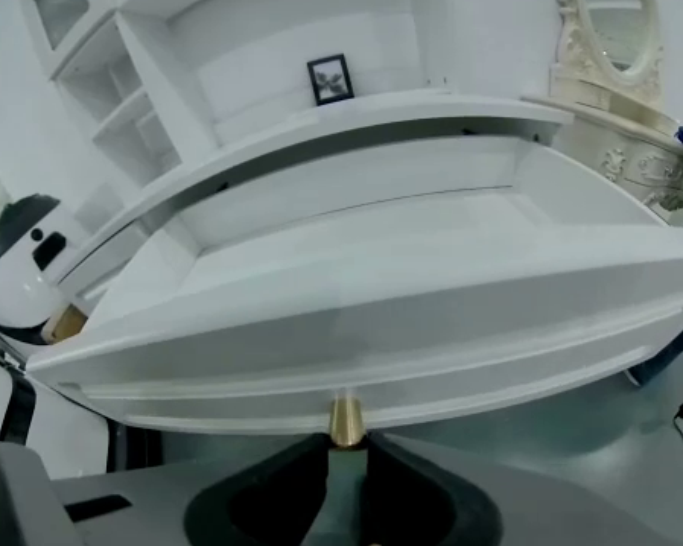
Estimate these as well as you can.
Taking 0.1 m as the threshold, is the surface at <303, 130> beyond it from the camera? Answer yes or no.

yes

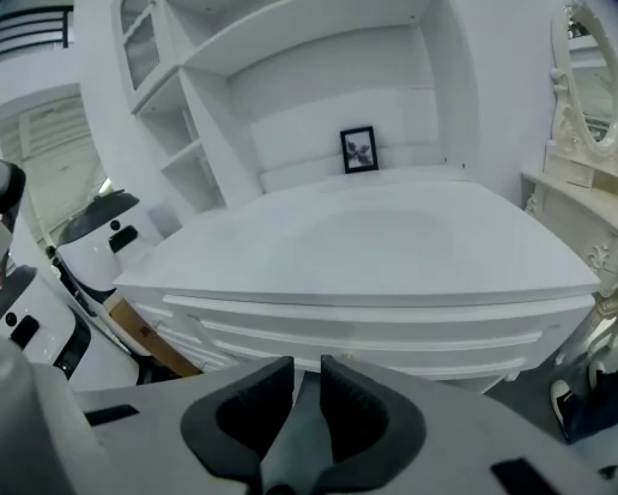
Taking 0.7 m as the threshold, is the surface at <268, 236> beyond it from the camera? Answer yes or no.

no

